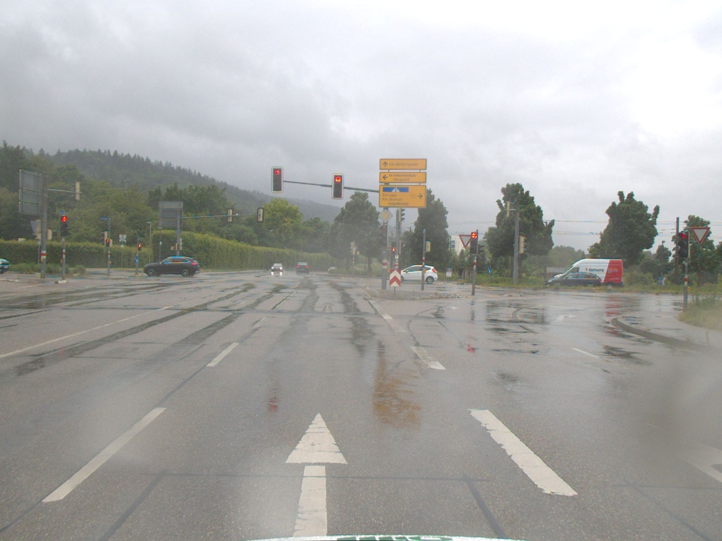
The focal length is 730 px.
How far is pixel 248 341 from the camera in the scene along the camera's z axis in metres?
13.9

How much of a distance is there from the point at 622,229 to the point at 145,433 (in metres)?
68.2

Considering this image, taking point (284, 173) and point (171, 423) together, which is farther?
point (284, 173)

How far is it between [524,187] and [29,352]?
65698 millimetres

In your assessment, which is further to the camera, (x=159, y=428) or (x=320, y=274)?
(x=320, y=274)

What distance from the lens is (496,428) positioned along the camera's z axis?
7112 mm

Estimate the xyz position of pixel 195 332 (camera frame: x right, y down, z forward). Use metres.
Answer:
(-3.48, 1.23, 15.28)

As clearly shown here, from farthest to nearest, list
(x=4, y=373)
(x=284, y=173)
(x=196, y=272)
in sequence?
(x=196, y=272) → (x=284, y=173) → (x=4, y=373)

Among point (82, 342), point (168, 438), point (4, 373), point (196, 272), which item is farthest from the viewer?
point (196, 272)

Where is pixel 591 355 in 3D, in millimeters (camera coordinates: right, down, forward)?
(4229, 1490, 13377)

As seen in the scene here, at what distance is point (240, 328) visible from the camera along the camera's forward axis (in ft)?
52.9

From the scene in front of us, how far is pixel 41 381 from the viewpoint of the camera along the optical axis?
353 inches

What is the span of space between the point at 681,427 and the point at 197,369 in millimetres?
6112

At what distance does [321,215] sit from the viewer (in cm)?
4016

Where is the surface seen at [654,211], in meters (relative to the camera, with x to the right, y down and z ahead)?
(27.67, -5.31, 68.96)

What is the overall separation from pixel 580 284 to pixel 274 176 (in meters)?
23.4

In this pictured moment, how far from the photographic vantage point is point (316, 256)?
40.2 meters

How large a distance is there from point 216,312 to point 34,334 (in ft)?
23.2

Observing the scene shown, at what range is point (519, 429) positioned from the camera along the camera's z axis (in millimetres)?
7037

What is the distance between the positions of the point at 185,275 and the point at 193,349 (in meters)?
50.5

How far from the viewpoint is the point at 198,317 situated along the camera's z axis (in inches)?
743

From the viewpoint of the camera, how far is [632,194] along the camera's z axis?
70.4 metres

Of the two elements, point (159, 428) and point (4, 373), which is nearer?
point (159, 428)
